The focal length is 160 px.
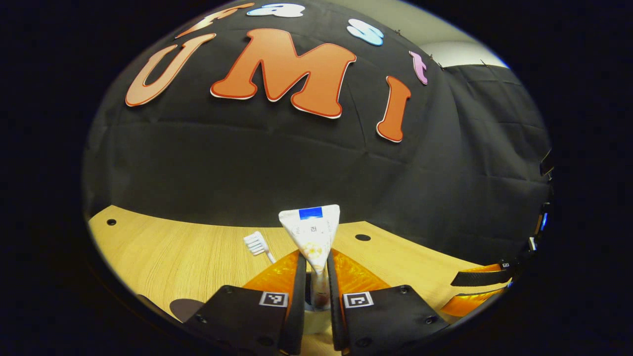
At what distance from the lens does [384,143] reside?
554 mm

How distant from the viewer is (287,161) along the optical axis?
1.392ft

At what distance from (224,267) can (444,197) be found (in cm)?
82.5

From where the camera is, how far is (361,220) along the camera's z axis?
2.090 feet

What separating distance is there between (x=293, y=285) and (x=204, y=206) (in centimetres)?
40.3

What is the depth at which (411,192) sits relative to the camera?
64.0 centimetres

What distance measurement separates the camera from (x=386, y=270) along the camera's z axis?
11.47 inches

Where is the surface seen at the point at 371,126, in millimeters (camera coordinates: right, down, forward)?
(191, -217, 499)

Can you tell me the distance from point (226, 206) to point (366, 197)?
49.9cm

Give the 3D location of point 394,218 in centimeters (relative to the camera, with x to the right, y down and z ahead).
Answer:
(36.5, 19.6, 66.0)

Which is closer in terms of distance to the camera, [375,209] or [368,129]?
[368,129]

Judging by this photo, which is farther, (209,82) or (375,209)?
(375,209)

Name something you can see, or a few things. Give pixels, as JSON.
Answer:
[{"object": "brush", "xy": [257, 243]}]

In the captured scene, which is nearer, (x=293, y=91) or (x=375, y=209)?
(x=293, y=91)

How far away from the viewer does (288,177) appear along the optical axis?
44.1 cm

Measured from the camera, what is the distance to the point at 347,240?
0.441 metres

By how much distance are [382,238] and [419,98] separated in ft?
2.435

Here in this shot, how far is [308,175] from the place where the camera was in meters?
0.469
